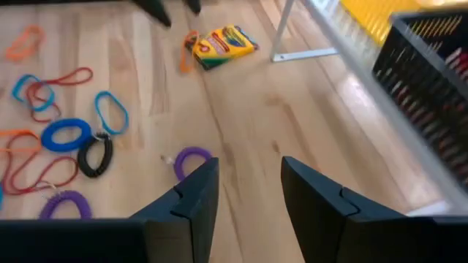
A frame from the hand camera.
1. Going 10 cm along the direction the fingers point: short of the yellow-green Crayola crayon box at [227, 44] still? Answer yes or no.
yes
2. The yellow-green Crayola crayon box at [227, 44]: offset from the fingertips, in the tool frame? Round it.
left: 2 cm, up: 5 cm, forward: 34 cm
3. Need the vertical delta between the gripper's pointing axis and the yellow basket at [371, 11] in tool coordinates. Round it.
up: 9 cm
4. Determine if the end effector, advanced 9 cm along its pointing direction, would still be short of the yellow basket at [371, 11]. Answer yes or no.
yes
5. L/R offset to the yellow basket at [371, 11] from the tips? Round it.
right: 13 cm
